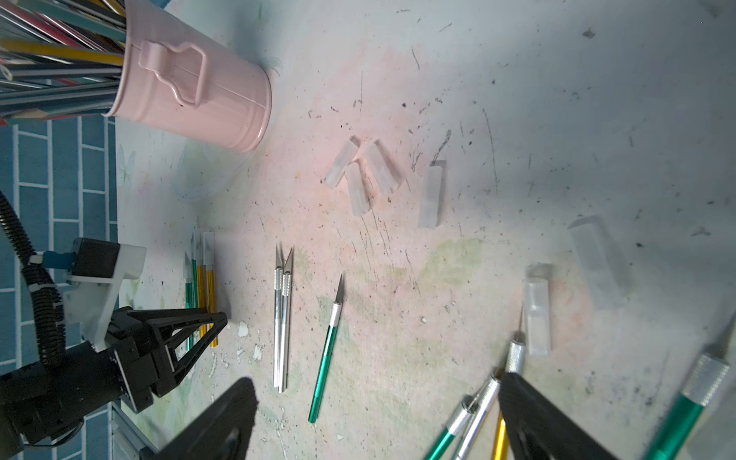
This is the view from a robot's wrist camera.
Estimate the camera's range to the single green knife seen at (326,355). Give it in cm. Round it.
Around 23 cm.

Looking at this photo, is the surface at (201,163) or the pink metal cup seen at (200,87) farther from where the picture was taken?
The surface at (201,163).

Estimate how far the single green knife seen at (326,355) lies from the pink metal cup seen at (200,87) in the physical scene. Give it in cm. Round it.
Around 24 cm.

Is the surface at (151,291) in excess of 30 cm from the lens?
Yep.

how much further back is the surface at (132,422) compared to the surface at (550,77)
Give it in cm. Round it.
Around 39 cm.

